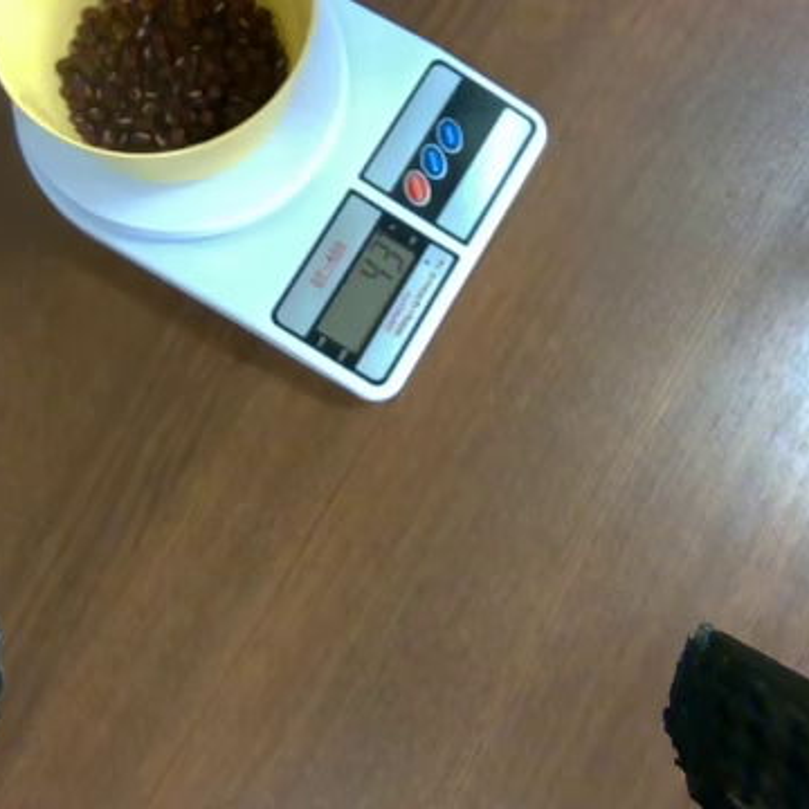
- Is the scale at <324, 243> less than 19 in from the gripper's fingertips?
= yes
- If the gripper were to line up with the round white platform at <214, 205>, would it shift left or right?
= left
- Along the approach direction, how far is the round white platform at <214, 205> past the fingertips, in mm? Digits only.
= 234
